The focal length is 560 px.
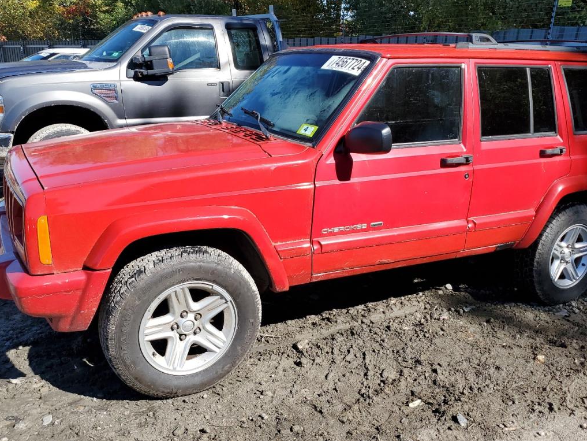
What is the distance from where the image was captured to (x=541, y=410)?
3077mm

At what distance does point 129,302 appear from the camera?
2875 mm

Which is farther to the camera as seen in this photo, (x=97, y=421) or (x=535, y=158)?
(x=535, y=158)

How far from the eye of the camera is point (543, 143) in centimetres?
389

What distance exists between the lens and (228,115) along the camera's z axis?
403cm

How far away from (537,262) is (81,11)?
112ft

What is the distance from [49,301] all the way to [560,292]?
3651mm

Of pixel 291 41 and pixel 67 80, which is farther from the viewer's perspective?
pixel 291 41

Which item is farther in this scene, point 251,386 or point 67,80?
point 67,80

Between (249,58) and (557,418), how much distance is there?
5.61 metres

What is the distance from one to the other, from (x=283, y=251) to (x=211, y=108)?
4.14m

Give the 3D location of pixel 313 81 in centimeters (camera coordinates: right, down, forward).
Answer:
(13, -90, 362)

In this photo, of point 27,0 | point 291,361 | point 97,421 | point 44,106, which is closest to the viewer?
point 97,421

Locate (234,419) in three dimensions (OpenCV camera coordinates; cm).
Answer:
(-31, 106, 300)

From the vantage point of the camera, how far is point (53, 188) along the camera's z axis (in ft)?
9.14

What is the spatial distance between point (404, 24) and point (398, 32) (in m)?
0.46

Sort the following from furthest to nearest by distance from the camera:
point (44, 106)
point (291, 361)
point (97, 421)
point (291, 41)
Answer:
point (291, 41) > point (44, 106) > point (291, 361) > point (97, 421)

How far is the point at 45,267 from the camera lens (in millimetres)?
2770

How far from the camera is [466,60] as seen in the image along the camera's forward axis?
3.65m

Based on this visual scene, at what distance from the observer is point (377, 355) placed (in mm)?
3617

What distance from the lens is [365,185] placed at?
11.0 ft

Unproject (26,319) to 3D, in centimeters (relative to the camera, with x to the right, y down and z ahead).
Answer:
(-188, 70, 402)

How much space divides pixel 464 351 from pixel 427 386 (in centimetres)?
54
